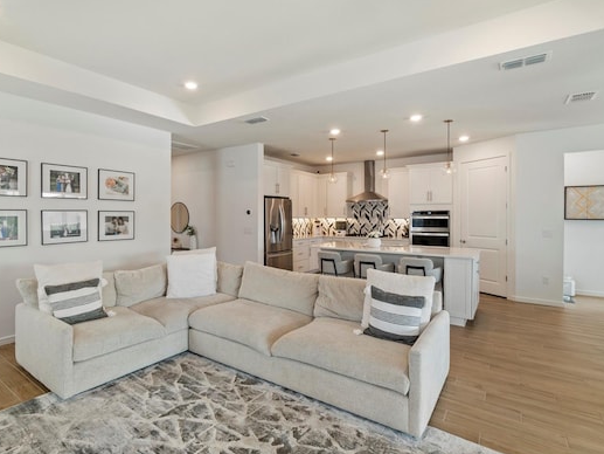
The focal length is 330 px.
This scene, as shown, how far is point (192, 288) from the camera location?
3.89 m

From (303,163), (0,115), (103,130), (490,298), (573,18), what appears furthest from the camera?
(303,163)

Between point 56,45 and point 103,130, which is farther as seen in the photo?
point 103,130

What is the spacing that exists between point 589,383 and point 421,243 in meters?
4.23

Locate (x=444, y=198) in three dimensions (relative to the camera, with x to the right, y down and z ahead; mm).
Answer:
(2853, -587, 6932)

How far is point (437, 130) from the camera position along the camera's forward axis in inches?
218

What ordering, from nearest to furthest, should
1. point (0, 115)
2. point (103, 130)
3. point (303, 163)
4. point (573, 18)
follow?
point (573, 18)
point (0, 115)
point (103, 130)
point (303, 163)

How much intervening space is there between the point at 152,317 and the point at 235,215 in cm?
332

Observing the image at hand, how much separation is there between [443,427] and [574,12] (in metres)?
3.18

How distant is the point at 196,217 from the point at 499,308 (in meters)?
5.74

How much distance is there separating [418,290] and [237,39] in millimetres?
2716

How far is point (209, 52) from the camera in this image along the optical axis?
126 inches

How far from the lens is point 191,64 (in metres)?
3.48

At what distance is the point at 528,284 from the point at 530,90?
3.51 m

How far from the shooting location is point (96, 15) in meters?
2.57

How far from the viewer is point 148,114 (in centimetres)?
427

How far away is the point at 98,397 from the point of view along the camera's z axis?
2.61 m

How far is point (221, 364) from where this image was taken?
3236 millimetres

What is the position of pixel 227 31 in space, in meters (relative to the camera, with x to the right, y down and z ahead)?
(-0.66, -1.72, 2.85)

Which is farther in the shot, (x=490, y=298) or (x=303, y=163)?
(x=303, y=163)

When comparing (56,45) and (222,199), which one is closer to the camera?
(56,45)

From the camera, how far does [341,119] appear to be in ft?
15.6

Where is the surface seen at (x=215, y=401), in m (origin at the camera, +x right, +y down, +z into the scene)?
(-0.69, 1.37, 2.61)
